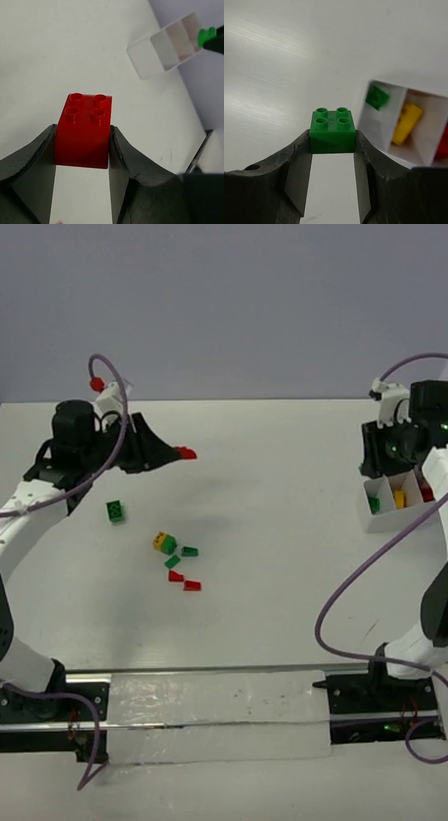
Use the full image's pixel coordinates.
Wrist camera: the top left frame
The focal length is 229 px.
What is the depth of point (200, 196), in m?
0.032
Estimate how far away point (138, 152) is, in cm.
9.8
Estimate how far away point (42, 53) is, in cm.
41.0
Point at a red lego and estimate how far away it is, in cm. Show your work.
Position in the image: (83, 130)
Opposite edges: (56, 128), (109, 132)
Size in the image = sqrt((109 - 56)**2 + (132 - 128)**2) = 53 px
Real size ~ 3.0 cm
Distance from the camera = focal length * real size / size in the image = 229 * 3.0 / 53 = 13.0 cm
